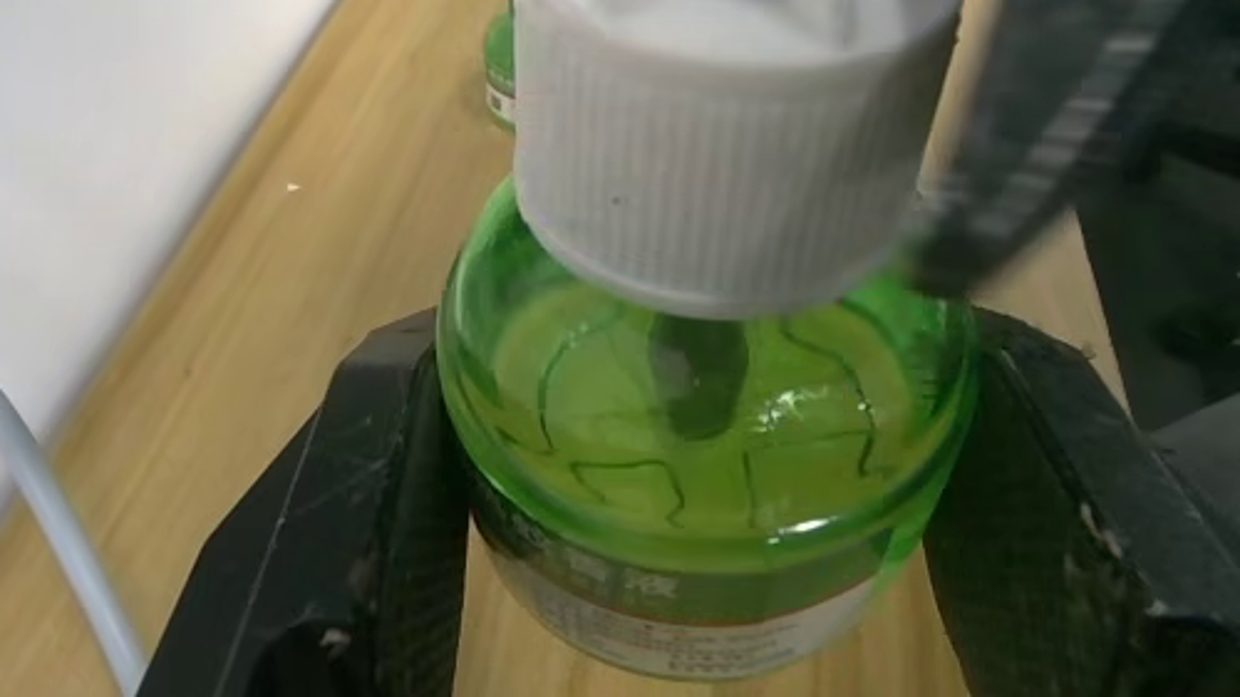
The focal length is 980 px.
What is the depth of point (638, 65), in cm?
5.2
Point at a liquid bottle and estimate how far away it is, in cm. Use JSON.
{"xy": [708, 450], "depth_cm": 6.6}
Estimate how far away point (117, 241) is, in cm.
28.9
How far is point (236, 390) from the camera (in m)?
0.29
